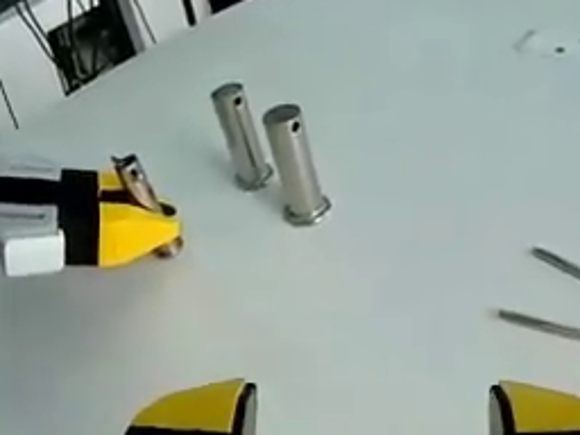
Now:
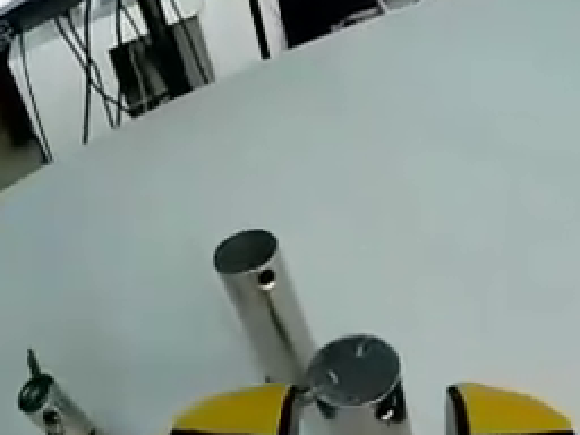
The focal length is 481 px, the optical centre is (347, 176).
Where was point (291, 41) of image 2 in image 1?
[215, 8]
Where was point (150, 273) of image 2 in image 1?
[153, 153]
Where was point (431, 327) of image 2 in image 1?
[330, 147]
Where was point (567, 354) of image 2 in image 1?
[408, 151]
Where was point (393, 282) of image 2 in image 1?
[307, 131]
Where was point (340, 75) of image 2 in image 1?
[266, 26]
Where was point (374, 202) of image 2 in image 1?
[294, 95]
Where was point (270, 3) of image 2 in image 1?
out of view
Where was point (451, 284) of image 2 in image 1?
[342, 128]
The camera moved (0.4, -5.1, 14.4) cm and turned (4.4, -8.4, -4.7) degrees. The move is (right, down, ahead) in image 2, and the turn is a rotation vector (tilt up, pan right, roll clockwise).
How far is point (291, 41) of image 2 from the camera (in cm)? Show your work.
Match in image 1: (215, 8)
Lens distortion: too large to triangulate
Depth by eye ≈ 224.0 cm
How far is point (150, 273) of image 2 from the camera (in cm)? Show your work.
Match in image 1: (153, 153)
Lens distortion: too large to triangulate
Depth by eye ≈ 23.3 cm
